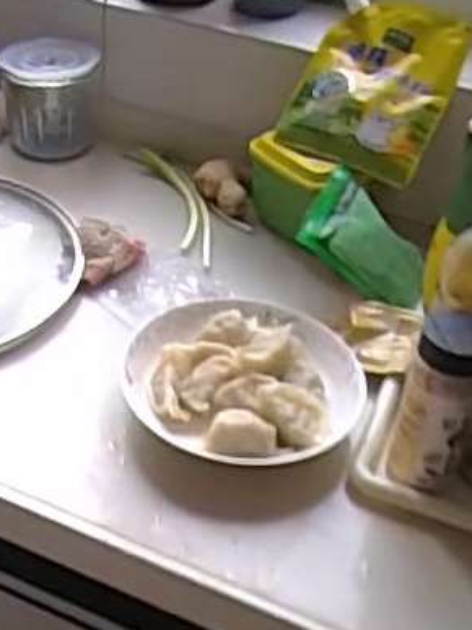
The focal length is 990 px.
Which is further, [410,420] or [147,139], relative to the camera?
[147,139]

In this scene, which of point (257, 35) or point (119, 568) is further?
point (257, 35)

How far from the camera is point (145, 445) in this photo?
828 mm

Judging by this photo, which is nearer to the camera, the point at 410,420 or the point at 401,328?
the point at 410,420

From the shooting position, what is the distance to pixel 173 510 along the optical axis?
0.787 meters

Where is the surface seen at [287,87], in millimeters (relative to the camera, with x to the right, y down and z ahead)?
(58, -262, 1145)

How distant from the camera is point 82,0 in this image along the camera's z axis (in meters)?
1.221

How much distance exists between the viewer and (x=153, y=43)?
1213 mm

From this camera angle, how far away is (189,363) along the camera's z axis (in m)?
0.878

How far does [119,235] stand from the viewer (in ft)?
3.370

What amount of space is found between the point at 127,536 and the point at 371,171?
48.5cm

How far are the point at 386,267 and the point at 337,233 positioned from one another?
61 mm

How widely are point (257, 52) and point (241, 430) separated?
1.701 ft

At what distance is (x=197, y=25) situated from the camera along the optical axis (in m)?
1.175

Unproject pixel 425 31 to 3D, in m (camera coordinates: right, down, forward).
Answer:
(0.198, -0.299, 1.062)

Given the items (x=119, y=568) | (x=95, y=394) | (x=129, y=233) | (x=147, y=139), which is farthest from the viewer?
(x=147, y=139)

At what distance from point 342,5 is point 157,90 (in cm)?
24.6

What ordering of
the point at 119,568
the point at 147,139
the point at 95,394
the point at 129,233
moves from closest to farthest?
the point at 119,568, the point at 95,394, the point at 129,233, the point at 147,139

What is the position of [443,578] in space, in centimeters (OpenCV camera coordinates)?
(15.3, 19.6, 74.6)

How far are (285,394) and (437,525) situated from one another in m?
0.158

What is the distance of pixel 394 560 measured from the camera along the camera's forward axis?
0.760m

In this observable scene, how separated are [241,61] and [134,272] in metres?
0.311

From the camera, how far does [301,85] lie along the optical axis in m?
1.108
